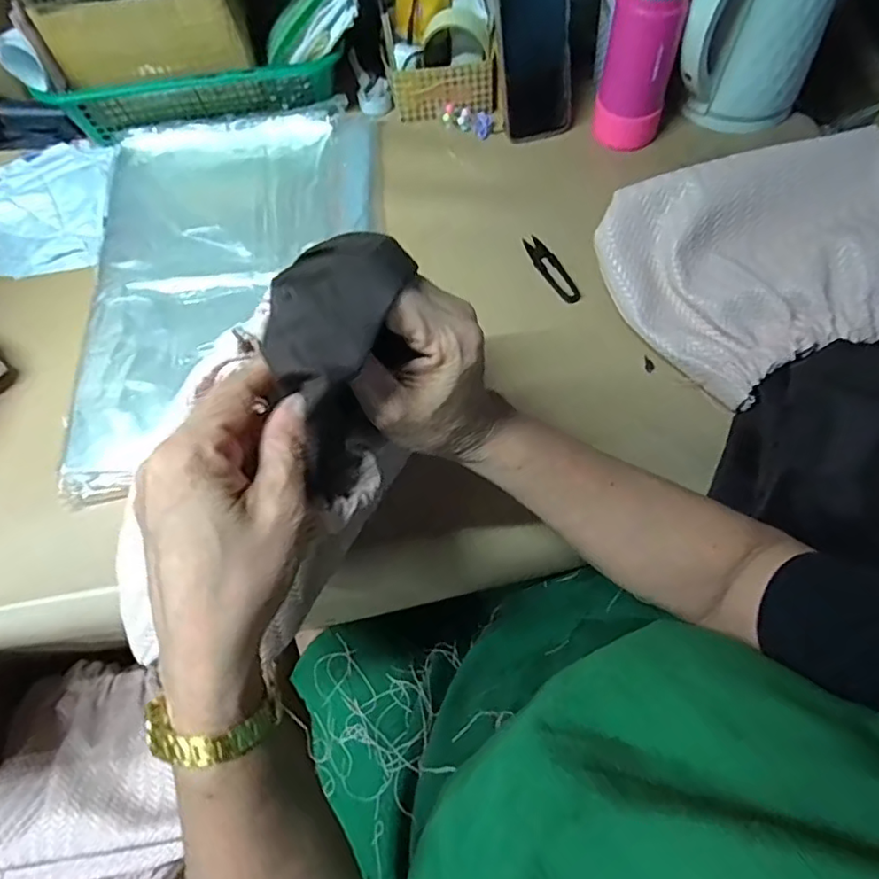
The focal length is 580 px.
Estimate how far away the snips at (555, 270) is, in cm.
60.4
